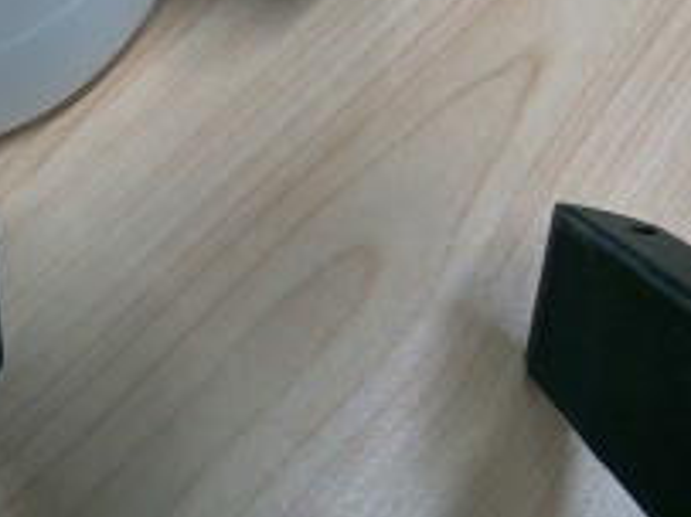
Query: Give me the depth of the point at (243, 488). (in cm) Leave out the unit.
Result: 9.4
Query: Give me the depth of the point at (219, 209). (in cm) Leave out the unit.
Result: 11.1
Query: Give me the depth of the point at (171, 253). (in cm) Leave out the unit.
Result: 10.7
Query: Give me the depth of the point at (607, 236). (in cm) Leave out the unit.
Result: 8.8
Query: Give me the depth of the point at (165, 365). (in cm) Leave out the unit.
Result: 9.9
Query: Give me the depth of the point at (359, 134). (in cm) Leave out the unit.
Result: 12.2
